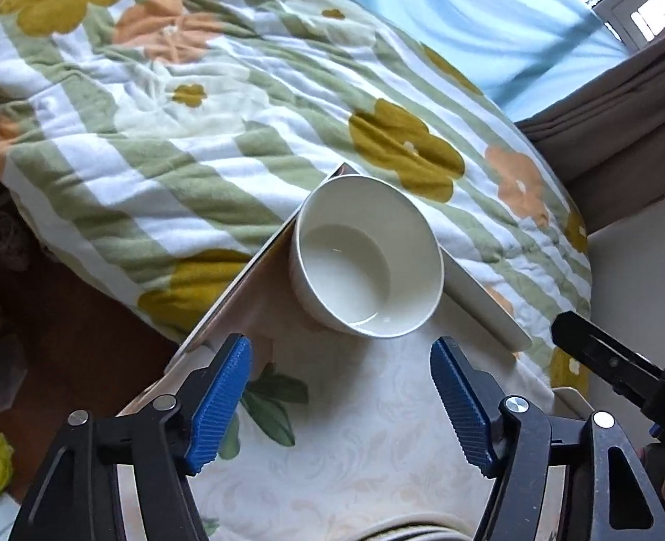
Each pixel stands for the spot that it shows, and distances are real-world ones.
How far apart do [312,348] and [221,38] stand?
2.188ft

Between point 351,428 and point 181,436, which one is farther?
point 351,428

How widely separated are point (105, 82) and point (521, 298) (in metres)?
0.96

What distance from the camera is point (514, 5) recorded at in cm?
75.1

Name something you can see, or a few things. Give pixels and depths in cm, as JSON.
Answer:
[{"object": "white bowl", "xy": [366, 256], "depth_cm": 25.9}, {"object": "worktop", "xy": [358, 438], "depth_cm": 20.9}]

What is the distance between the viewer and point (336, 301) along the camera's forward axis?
0.24 meters

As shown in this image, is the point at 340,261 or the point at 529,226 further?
the point at 529,226

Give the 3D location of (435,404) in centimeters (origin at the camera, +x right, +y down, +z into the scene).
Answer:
(8.5, 11.3, 24.6)

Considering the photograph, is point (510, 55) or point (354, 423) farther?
point (510, 55)

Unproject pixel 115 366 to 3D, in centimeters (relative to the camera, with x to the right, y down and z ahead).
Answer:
(-57.5, 25.7, 68.7)

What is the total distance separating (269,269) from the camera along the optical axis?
219mm

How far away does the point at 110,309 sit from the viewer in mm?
727

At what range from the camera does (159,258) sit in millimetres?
380

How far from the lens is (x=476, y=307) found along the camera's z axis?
0.28 m

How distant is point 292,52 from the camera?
587 millimetres

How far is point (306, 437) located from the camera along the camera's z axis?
195 mm

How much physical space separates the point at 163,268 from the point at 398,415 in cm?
33.2

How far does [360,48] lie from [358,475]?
2.800ft
